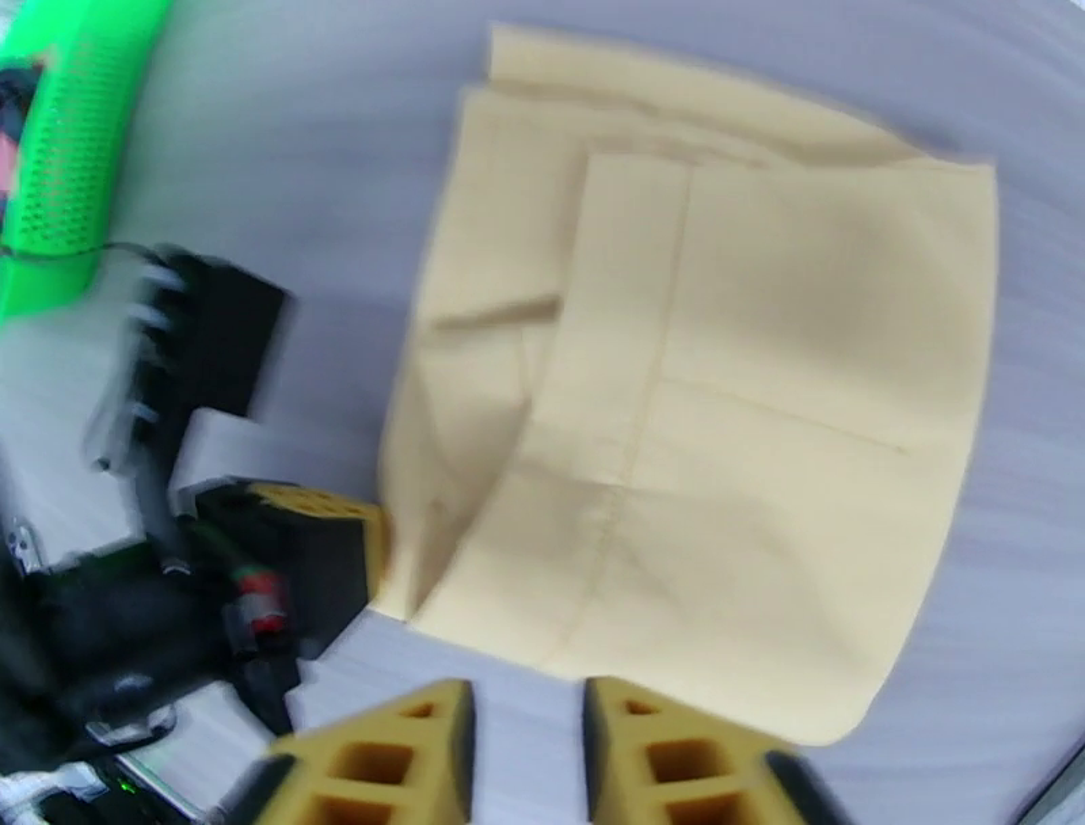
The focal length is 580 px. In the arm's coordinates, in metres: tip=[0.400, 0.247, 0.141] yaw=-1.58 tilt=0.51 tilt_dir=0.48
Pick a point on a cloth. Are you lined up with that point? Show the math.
Cloth: at (760, 449)
Spot straight below the gripper: (631, 535)
Gap right in the picture: about 0.049 m
Gap up in the picture: about 0.032 m
Picture right, in the arm's axes = (cos(yaw), sin(yaw)) = (cos(-1.58), sin(-1.58)) = (-0.009, -1.000)
Picture up, in the arm's axes = (-sin(yaw), cos(yaw)) = (1.000, -0.009)
Move = gap right * picture right + gap up * picture up = 0.049 * (-0.009, -1.000) + 0.032 * (1.000, -0.009) = (0.032, -0.049) m
New position = tip + move = (0.400, 0.247) + (0.032, -0.049) = (0.432, 0.198) m
Distance to move = sqrt(0.032^2 + (-0.049)^2) = 0.059 m
Lined up (within 0.02 m)? 0.059 >= 0.02, so no
